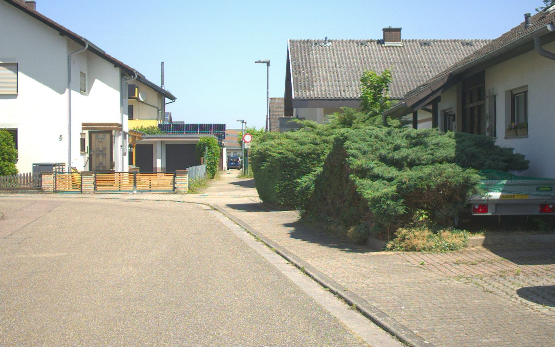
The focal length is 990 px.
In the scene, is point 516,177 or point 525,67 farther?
point 525,67

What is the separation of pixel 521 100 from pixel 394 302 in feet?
39.3

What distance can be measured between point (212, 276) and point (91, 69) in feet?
114

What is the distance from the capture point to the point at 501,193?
51.5 feet

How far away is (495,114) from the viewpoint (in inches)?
894

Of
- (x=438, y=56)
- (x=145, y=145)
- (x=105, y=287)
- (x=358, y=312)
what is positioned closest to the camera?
(x=358, y=312)

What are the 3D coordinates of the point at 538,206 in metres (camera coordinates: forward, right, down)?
(15.71, 4.16, 0.58)

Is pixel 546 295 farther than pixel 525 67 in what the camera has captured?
No

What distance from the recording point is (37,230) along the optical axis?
20358mm

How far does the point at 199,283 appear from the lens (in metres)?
11.9

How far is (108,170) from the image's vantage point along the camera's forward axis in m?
39.4

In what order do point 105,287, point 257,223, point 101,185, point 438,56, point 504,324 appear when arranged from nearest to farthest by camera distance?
point 504,324 < point 105,287 < point 257,223 < point 101,185 < point 438,56

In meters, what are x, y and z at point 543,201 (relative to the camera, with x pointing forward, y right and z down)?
(15.63, 4.23, 0.49)

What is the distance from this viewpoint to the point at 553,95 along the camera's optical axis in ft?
59.8

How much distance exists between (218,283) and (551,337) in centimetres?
472

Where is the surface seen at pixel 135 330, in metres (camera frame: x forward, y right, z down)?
(8.76, -1.24, 1.41)

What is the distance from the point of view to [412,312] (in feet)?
31.7

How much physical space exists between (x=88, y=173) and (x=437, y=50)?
1867 cm

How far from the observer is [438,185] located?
49.7 feet

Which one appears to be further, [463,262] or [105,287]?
[463,262]

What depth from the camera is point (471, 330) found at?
870 cm

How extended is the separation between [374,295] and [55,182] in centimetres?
3017

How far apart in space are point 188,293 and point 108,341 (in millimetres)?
2957
